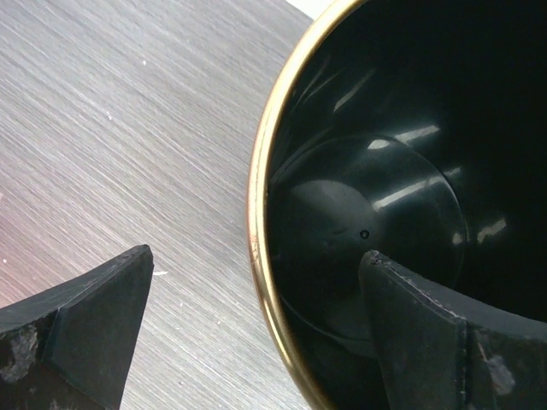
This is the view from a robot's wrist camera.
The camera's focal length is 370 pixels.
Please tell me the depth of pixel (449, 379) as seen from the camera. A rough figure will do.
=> 8cm
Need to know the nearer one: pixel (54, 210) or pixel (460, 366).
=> pixel (460, 366)
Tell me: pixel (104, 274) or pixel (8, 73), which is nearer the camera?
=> pixel (104, 274)
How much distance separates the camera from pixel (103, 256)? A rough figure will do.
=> 38cm
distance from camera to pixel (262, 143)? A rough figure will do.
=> 13cm
